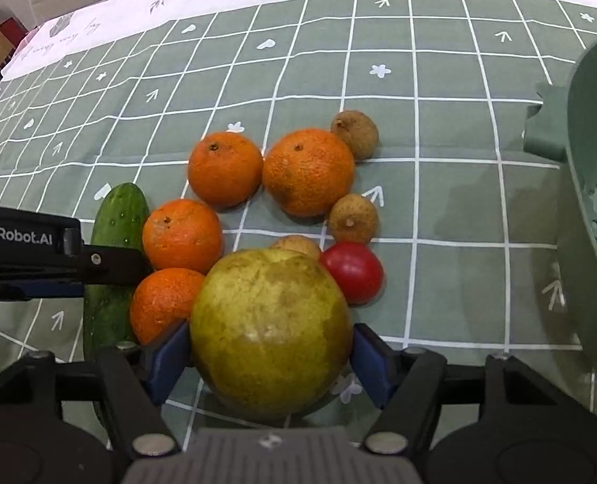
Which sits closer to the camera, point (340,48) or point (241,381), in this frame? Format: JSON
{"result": "point (241,381)"}
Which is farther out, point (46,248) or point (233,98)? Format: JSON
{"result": "point (233,98)"}
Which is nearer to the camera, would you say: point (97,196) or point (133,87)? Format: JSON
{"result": "point (97,196)"}
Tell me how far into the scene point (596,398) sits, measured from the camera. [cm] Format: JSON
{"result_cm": 13.4}
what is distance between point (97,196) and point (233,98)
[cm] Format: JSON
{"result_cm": 12.5}
